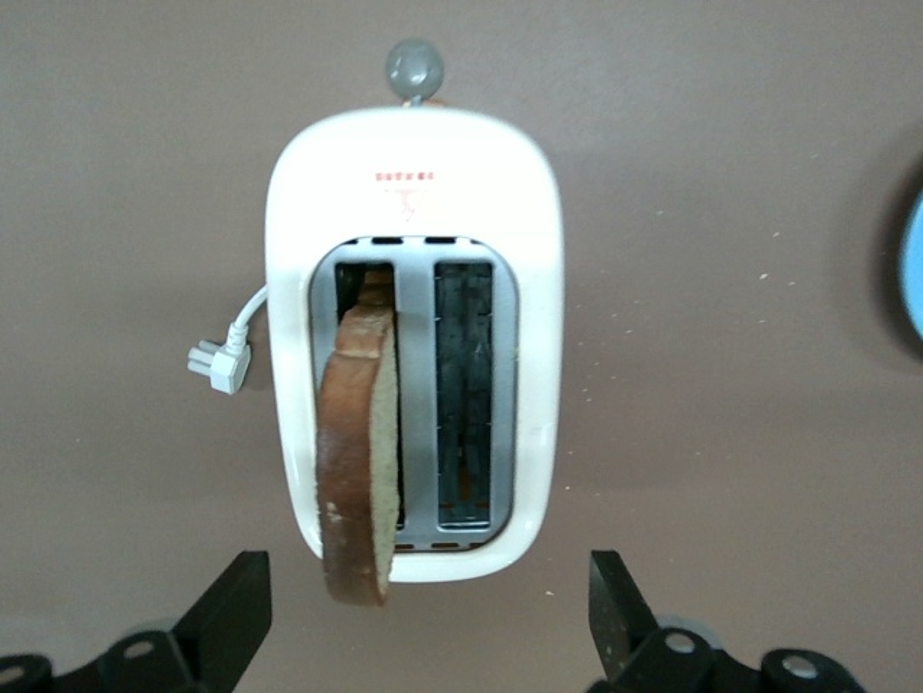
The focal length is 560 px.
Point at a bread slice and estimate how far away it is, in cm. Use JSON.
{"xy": [356, 407], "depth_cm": 18.1}
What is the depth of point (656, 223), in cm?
38.7
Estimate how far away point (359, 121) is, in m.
0.218
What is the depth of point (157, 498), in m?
0.435
